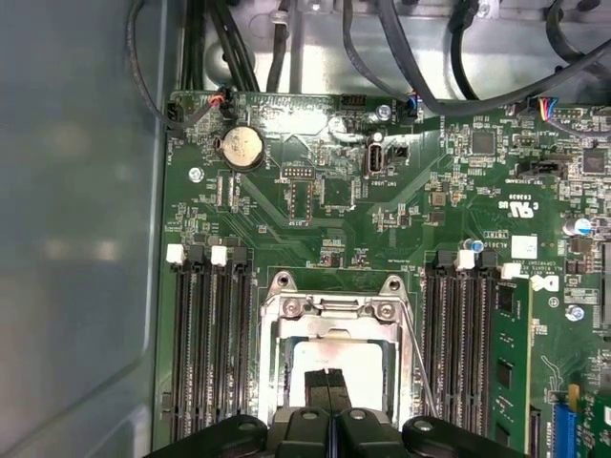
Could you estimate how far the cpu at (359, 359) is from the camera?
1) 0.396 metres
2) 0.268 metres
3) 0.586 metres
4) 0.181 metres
4
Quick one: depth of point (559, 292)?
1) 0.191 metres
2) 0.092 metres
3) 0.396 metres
1
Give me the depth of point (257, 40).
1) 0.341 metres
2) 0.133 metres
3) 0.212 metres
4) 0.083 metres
3
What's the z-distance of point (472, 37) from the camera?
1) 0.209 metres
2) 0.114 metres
1
